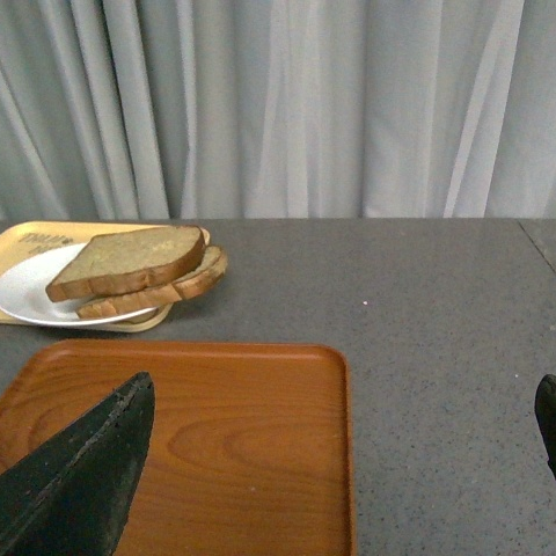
[INFO] the sandwich at (127, 261) side-to-side offset: 19 cm left
[INFO] the sandwich at (127, 261) distance along gripper axis: 34 cm
